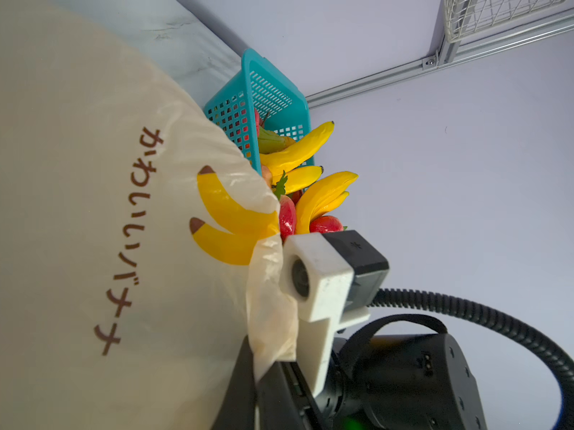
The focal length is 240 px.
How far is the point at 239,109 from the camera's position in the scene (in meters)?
0.312

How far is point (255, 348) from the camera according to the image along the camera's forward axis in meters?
0.082

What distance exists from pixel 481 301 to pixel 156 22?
0.866 m

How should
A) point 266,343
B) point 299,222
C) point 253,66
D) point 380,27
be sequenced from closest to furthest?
point 266,343
point 253,66
point 299,222
point 380,27

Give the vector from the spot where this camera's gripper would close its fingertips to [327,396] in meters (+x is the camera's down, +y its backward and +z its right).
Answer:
(0.066, -0.077, 0.038)

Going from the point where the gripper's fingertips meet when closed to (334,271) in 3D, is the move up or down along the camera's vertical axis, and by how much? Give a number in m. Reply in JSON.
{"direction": "up", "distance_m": 0.028}

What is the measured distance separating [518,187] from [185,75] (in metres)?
0.750

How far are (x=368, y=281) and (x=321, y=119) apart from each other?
742 mm

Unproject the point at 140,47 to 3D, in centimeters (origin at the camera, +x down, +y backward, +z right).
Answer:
(-18.8, -27.0, -17.6)

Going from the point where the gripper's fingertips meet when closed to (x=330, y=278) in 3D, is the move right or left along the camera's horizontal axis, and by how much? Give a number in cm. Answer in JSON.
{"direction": "right", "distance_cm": 2.9}

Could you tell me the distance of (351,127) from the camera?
754 mm

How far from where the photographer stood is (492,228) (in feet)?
2.128

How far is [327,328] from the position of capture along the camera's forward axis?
0.121 m

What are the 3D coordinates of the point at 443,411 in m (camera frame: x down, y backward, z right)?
(0.107, -0.153, 0.090)

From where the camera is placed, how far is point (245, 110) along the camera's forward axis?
0.309 meters

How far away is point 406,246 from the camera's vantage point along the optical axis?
721 millimetres

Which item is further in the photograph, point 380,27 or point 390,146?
point 390,146

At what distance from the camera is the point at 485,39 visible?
1.977 feet

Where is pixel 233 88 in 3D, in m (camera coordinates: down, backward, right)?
(-0.158, -0.316, -0.073)

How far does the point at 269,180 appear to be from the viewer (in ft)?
1.116

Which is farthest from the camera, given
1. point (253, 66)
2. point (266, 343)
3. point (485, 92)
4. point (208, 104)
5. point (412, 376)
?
point (485, 92)

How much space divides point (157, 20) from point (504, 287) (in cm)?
86.9

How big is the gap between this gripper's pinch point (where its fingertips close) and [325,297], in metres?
0.035

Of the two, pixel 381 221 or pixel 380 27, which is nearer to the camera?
pixel 380 27

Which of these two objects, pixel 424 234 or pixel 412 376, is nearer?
pixel 412 376

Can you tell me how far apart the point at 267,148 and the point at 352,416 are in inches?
13.40

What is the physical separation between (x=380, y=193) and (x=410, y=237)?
140 mm
